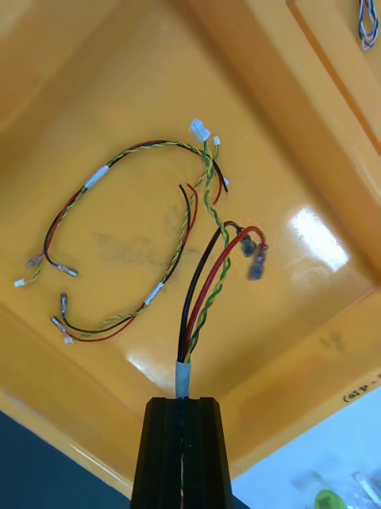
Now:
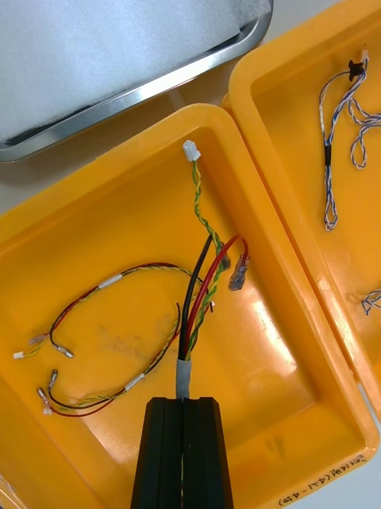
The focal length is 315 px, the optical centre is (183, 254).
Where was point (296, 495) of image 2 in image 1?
[364, 388]
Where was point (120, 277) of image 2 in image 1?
[106, 169]
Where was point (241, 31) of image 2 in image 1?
out of view
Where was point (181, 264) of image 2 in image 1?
[176, 137]
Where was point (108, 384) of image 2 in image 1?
[125, 301]
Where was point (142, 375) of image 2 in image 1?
[161, 285]
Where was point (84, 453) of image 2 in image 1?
[119, 378]
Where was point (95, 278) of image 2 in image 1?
[79, 177]
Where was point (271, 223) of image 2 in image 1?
[277, 16]
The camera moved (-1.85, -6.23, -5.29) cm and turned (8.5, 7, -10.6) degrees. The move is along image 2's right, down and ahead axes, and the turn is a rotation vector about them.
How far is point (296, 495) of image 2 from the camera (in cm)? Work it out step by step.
In image 1: (364, 388)
Lens distortion: too large to triangulate
Depth ≈ 27.9 cm
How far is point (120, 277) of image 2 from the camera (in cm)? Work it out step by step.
In image 1: (106, 169)
Lens distortion: small
Without the rotation = (106, 169) rotated by (-8.5, -7, 10.6) degrees = (80, 199)
Parallax in y = 199 − 277 = -78 px
Pixels from centre = 199 − 254 = -55 px
Depth = (focal length × move down − pixels from centre × move ahead) / parallax = (315 × (-6.23) − (-55) × (-5.29)) / (-78) = (-1962.45 − 290.95) / (-78) = -2253.4 / (-78) = 28.9 cm
